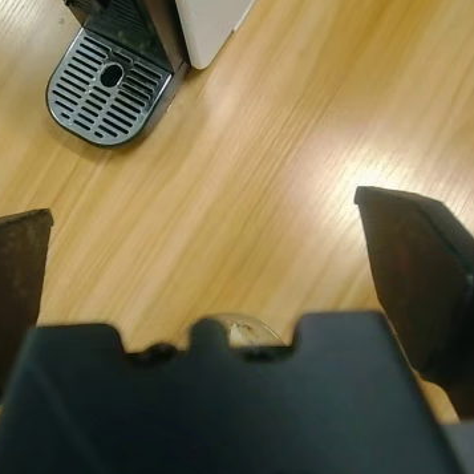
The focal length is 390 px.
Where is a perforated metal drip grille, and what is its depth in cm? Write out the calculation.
Position in the image: (104, 96)
Endpoints: (56, 68), (149, 117)
Size in the image = √((149 - 56)² + (117 - 68)²) = 105 px
Physical size ≈ 8.2 cm
Distance = focal length · physical size / size in the image = 390 · 8.2 / 105 = 30.5 cm
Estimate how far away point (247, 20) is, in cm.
31.3
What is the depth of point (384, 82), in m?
0.296
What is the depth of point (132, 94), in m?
0.289
